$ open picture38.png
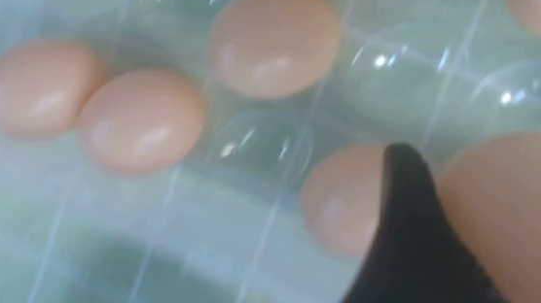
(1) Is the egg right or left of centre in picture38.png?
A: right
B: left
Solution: B
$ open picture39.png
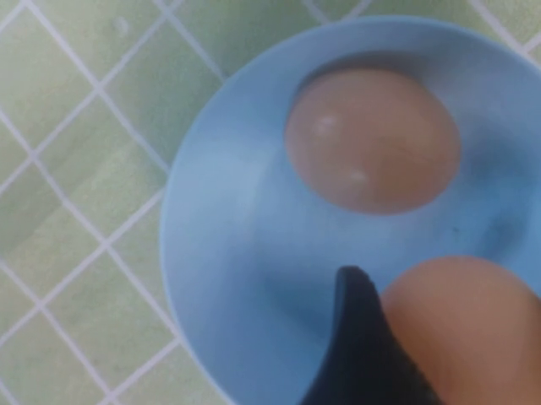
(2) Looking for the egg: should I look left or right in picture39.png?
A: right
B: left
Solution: A
